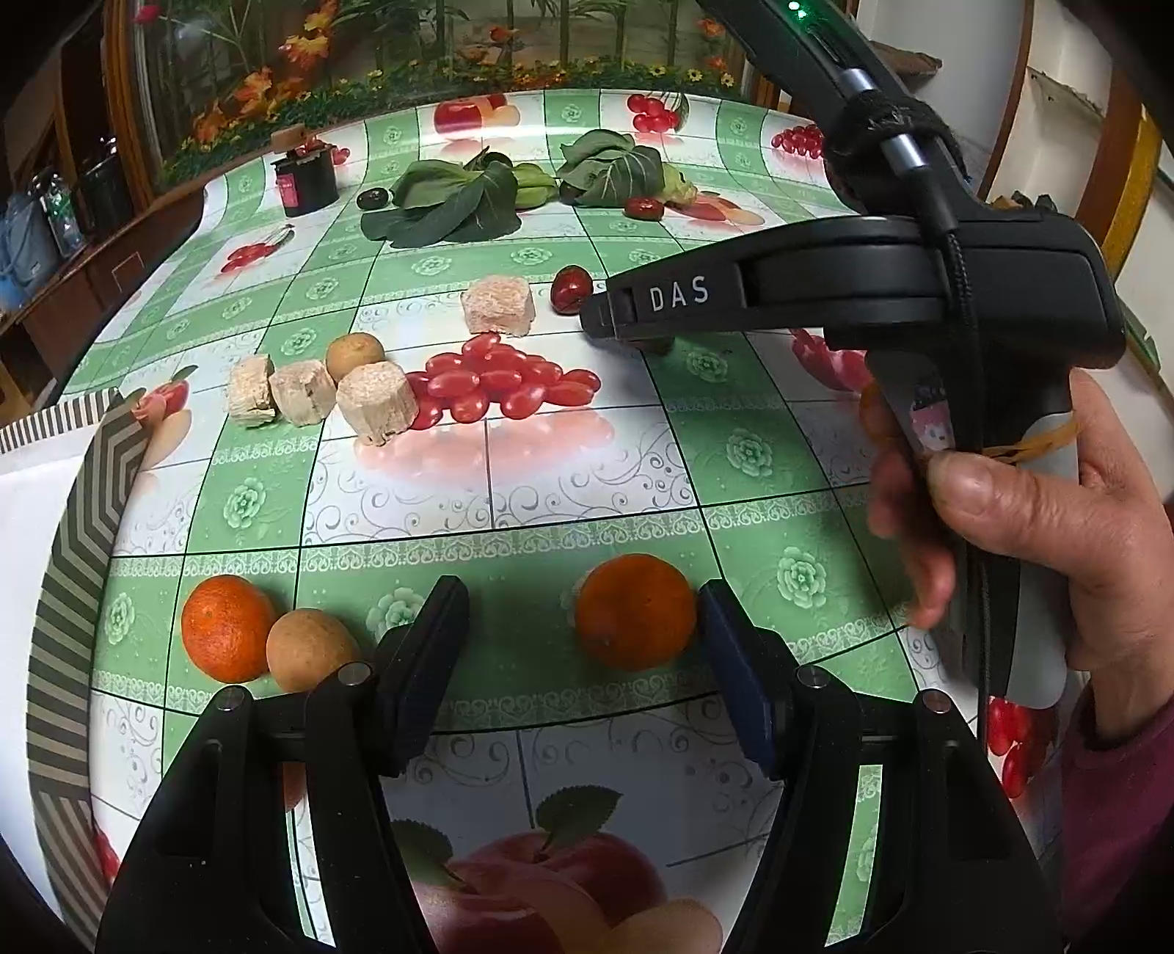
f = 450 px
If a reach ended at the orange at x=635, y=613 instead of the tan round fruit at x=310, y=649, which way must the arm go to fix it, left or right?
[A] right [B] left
[B]
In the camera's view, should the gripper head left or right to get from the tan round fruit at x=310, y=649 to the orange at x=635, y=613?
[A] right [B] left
[A]
